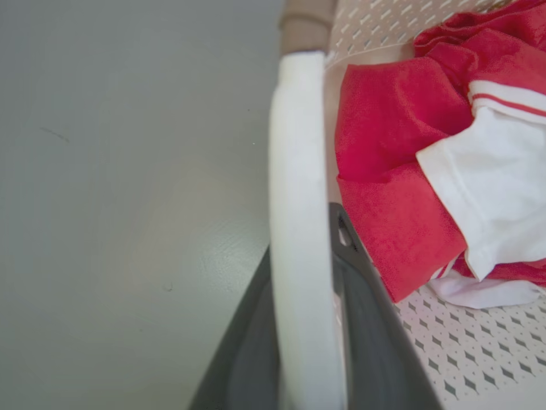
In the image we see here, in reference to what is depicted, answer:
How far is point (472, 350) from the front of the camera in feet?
0.478

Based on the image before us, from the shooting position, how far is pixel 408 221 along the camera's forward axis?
0.414 feet

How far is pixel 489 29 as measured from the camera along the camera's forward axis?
12.9 cm

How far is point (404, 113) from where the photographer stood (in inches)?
5.10

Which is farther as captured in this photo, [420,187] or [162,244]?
[162,244]

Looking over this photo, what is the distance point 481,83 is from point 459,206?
0.197 ft

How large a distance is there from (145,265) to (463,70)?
0.811 feet

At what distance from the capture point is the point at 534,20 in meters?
0.118

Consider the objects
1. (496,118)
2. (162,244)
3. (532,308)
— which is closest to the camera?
(496,118)

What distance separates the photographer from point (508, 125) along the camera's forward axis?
11.3cm

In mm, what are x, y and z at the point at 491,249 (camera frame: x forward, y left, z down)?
(139, -120, 25)

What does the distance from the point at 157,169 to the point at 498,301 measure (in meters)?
0.253

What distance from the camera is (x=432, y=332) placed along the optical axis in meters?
0.163

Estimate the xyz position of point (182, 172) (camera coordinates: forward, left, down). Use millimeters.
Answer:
(217, 68, -25)

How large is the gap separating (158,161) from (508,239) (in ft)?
0.773

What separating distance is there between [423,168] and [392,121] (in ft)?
0.097

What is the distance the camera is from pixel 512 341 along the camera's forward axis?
0.143 m

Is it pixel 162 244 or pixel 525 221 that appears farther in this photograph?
pixel 162 244

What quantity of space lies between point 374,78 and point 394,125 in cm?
2.9

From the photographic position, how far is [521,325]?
149 mm

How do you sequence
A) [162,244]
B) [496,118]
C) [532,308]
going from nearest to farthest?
[496,118] → [532,308] → [162,244]

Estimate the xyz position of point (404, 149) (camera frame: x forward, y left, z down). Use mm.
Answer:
(134, -67, -28)

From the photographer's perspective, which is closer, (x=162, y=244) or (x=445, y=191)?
(x=445, y=191)
